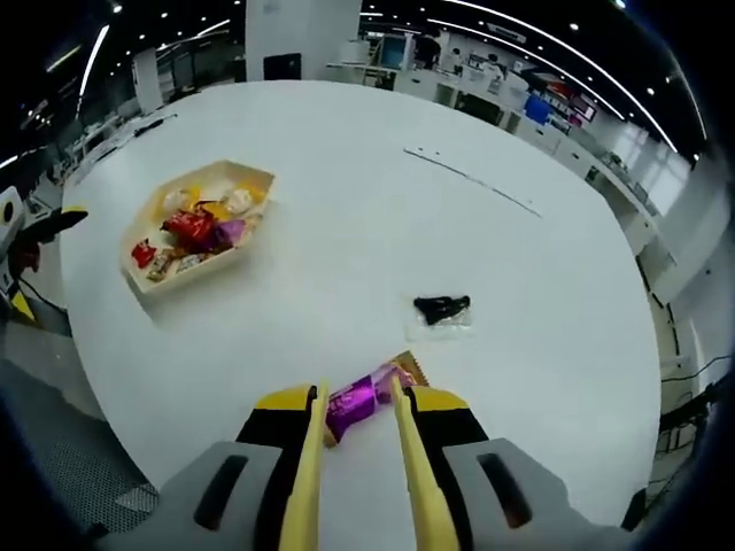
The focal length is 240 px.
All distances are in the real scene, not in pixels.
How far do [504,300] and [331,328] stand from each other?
181mm

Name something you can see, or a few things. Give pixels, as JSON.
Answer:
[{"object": "tray", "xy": [147, 282]}]

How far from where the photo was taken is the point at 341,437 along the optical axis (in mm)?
136

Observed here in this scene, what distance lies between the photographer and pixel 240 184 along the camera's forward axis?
0.917 ft

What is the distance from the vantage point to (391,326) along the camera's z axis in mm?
201

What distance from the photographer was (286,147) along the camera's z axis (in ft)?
1.227

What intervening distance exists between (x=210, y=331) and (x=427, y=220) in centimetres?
26.5

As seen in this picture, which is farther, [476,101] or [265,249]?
[476,101]

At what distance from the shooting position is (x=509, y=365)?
0.609 feet

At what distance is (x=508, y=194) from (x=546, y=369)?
0.315m

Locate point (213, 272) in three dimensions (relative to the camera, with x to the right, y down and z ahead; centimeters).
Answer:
(-15.1, -0.9, 21.1)

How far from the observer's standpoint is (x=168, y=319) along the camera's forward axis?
176 millimetres

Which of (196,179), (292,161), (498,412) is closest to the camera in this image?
(498,412)

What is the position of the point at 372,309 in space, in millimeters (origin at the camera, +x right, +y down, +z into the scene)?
(8, 24, 208)

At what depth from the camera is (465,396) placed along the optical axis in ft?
0.553

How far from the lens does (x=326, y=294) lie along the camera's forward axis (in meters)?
0.213

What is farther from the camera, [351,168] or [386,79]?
[386,79]

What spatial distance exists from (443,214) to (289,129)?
14.93 inches
